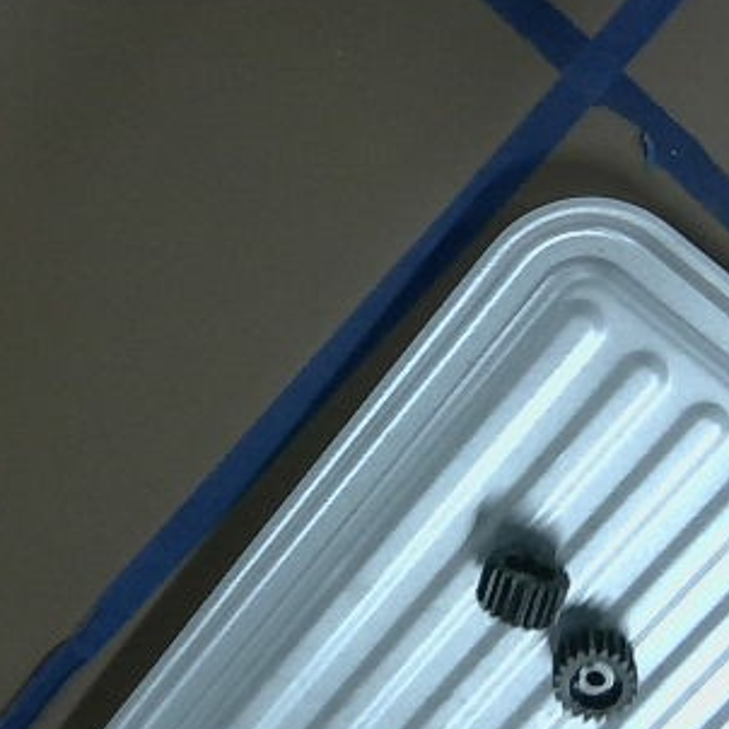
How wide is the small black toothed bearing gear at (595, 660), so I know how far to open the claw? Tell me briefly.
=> Something like 0.8 in.
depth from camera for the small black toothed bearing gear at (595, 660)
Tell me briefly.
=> Depth: 11.0 in.
